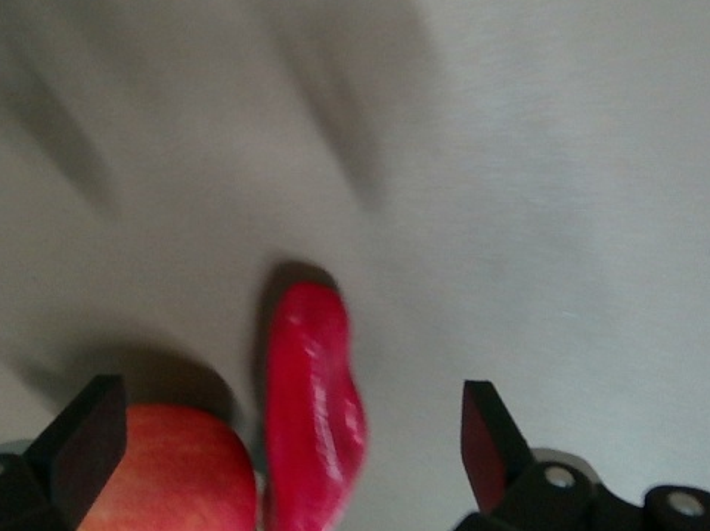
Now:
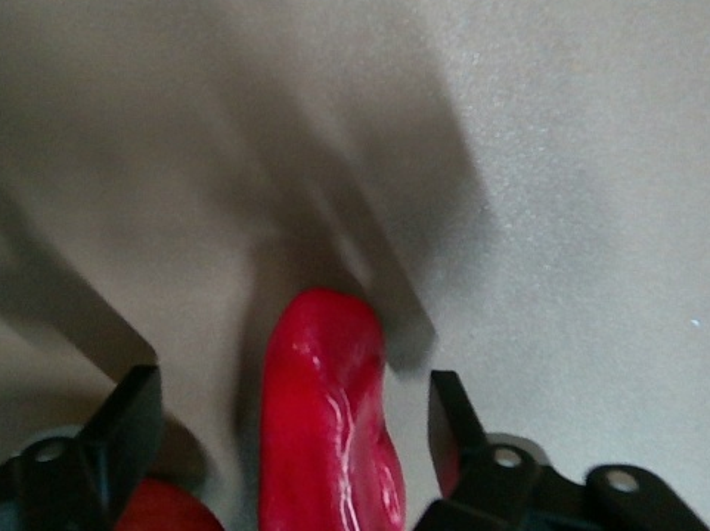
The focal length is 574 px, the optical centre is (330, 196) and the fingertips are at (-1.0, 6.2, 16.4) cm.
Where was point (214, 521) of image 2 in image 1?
[240, 444]
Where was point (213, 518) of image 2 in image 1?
[239, 441]
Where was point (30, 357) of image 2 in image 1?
[118, 315]
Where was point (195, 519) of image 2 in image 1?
[226, 442]
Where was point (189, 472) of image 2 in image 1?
[221, 408]
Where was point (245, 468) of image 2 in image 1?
[260, 407]
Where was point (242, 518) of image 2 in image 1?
[258, 445]
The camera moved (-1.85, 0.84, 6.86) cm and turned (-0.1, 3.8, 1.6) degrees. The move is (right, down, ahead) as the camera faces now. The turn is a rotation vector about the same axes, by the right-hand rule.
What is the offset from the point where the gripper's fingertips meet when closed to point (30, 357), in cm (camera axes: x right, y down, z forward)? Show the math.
In image 1: (118, 315)
Lens distortion: small
With the camera's turn undone = (118, 315) rotated by (0.1, -3.8, -1.6) degrees = (77, 324)
Shift in x = 77 - 30 = 47 px
Pixels from centre = 77 - 330 = -253 px
Depth = (focal length * move right - pixels from centre * move ahead) / shift = (574 * (-1.85) - (-253) * 6.86) / 47 = (-1061.9 - (-1735.58)) / 47 = 673.68 / 47 = 14.3 cm
Right of the camera = (x - centre x) * depth / focal length = (30 - 330) * 14.3 / 574 = -7.5 cm
Down from the camera = (y - centre y) * depth / focal length = (357 - 196) * 14.3 / 574 = 4.0 cm
From the fingertips = (right, down, depth) - fingertips = (-7.5, 4.0, 14.3) - (-1.0, 6.2, 16.4) = (-6.5, -2.2, -2.1) cm
Is that point where the fingertips would close? no
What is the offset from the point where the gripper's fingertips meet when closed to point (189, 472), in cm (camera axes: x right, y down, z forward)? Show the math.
In image 1: (221, 408)
Lens distortion: small
With the camera's turn undone = (221, 408) rotated by (0.1, -3.8, -1.6) degrees = (187, 413)
Shift in y = 413 - 472 = -59 px
Pixels from centre = 413 - 196 = 217 px
Depth = (focal length * move down - pixels from centre * move ahead) / shift = (574 * 0.84 - 217 * 6.86) / (-59) = (482.16 - 1488.62) / (-59) = -1006.46 / (-59) = 17.1 cm
Right of the camera = (x - centre x) * depth / focal length = (189 - 330) * 17.1 / 574 = -4.2 cm
Down from the camera = (y - centre y) * depth / focal length = (472 - 196) * 17.1 / 574 = 8.2 cm
From the fingertips = (right, down, depth) - fingertips = (-4.2, 8.2, 17.1) - (-1.0, 6.2, 16.4) = (-3.2, 2.0, 0.7) cm
Is that point where the fingertips would close? no
